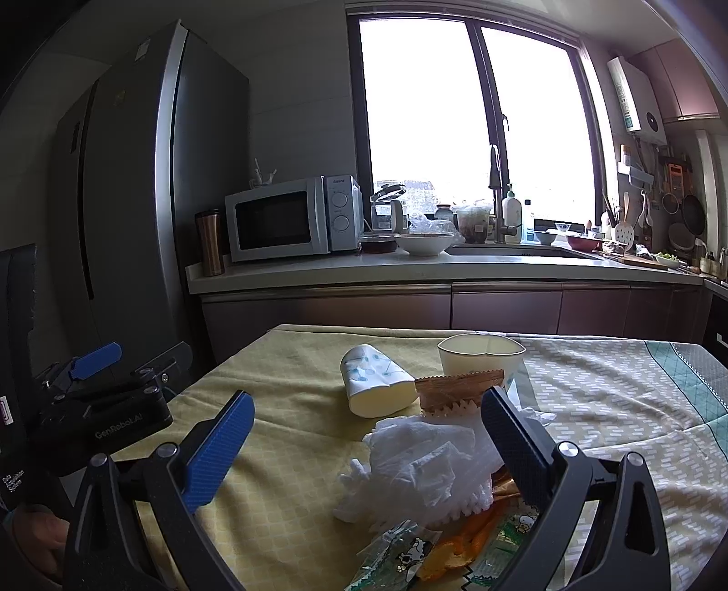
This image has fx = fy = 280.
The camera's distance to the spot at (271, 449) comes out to 9.2 inches.
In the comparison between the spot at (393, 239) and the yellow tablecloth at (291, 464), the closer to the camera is the yellow tablecloth at (291, 464).
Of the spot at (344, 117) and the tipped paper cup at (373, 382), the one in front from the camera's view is the tipped paper cup at (373, 382).
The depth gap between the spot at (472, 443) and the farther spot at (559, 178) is 37.5 inches.
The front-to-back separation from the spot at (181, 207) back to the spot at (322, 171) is 16.7 inches.
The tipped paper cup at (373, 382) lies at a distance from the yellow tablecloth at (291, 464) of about 4.4 inches.
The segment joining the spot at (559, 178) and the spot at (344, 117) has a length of 44.9 inches.
